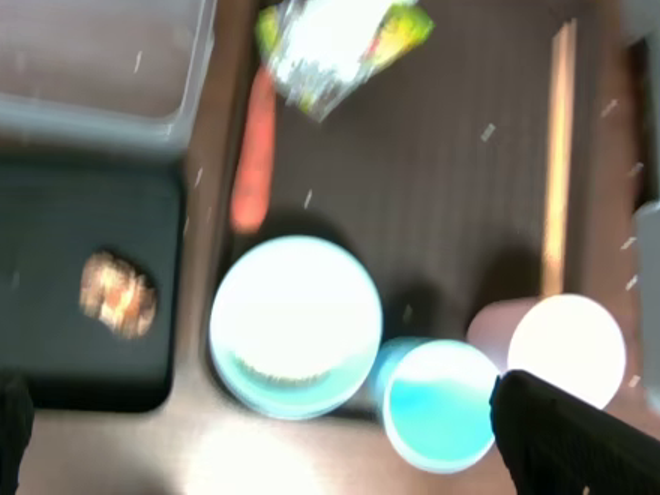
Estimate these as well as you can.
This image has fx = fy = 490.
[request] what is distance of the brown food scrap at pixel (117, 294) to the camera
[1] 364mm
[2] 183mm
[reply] 1
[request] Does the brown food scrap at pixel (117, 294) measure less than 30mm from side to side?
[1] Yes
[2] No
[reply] 2
